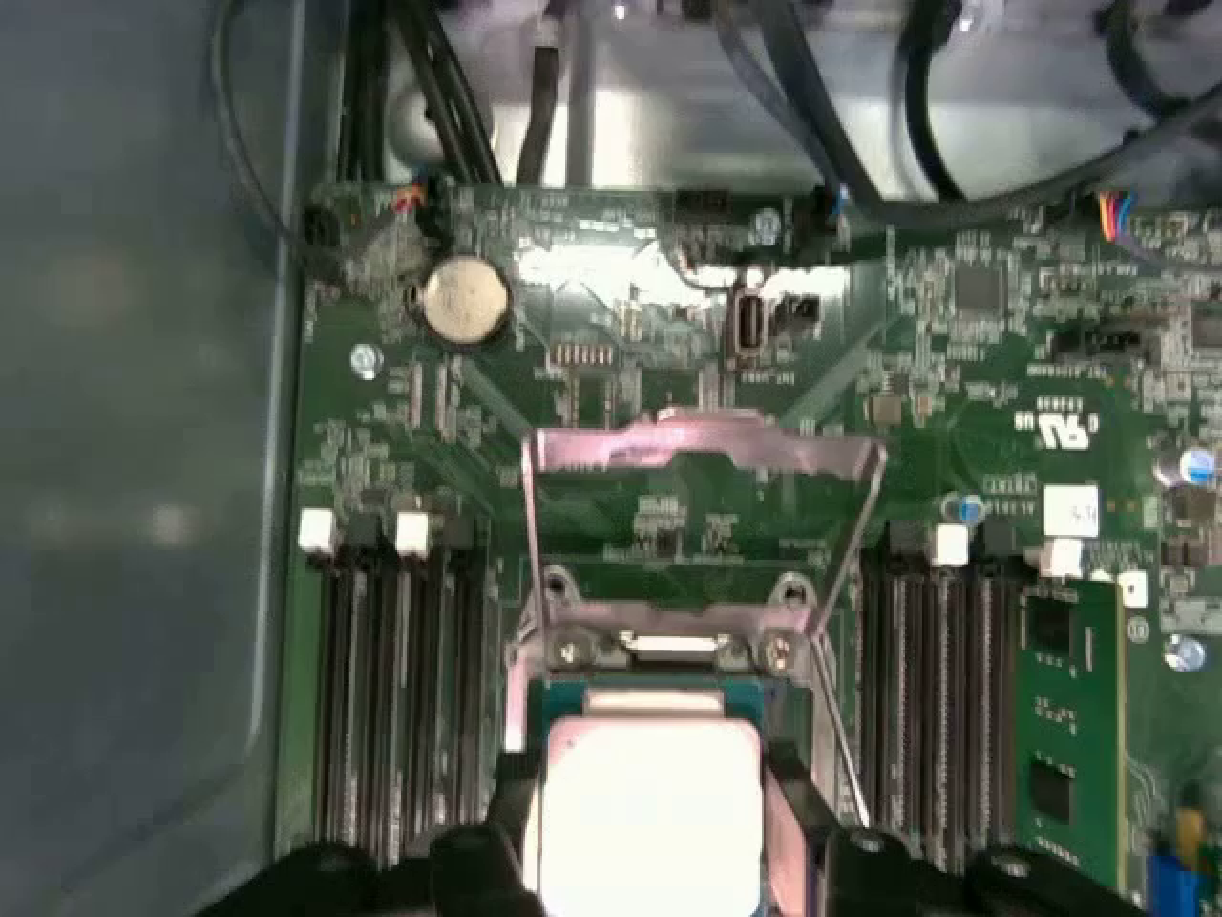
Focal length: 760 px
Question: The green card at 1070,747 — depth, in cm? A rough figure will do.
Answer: Around 15 cm.

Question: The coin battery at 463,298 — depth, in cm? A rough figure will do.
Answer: Around 20 cm.

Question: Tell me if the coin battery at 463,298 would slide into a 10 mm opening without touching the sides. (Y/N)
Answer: N.

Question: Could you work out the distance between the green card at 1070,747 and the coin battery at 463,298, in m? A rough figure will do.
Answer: Around 0.17 m.

